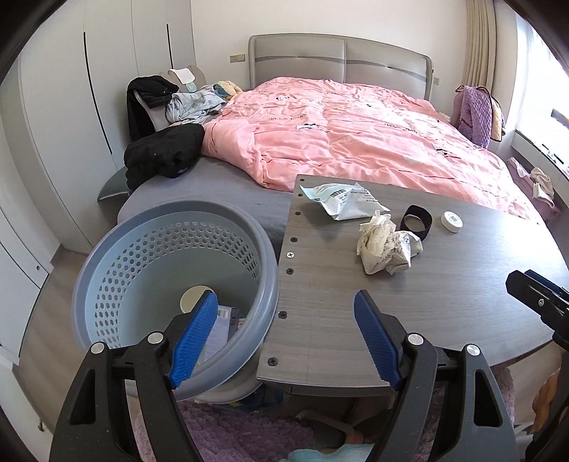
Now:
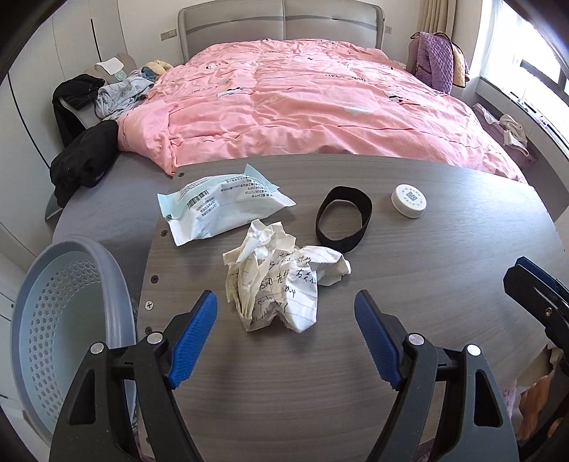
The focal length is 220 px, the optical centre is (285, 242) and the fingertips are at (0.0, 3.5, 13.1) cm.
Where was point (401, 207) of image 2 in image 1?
[447, 223]
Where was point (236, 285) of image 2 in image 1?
[366, 242]
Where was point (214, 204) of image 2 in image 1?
[346, 199]
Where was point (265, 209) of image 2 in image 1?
[372, 210]
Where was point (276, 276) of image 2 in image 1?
[391, 239]
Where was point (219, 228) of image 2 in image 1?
[344, 216]
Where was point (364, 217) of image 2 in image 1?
[426, 225]
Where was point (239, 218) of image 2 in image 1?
[356, 213]
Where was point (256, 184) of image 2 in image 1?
[369, 193]
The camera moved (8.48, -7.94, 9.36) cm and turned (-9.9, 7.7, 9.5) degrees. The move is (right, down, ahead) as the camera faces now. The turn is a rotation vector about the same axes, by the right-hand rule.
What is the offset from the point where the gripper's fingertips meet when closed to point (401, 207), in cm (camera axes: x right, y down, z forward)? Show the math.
Match in image 1: (447, 223)
Lens distortion: too large to triangulate
Depth ≈ 19.6 cm
Right of the camera ≈ 11.6 cm
Down from the camera ≈ -3.6 cm
From the fingertips = (right, down, depth) - fingertips = (11.6, -3.6, 19.6) - (0.0, 3.5, 13.1) = (11.6, -7.1, 6.5) cm
Between the fingers? no
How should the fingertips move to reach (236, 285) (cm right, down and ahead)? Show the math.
Match in image 1: (366, 242)
Lens distortion: too large to triangulate
Depth ≈ 13.8 cm
Right of the camera ≈ -3.2 cm
Down from the camera ≈ 2.8 cm
From the fingertips = (right, down, depth) - fingertips = (-3.2, 2.8, 13.8) - (0.0, 3.5, 13.1) = (-3.2, -0.7, 0.7) cm
Between the fingers? maybe
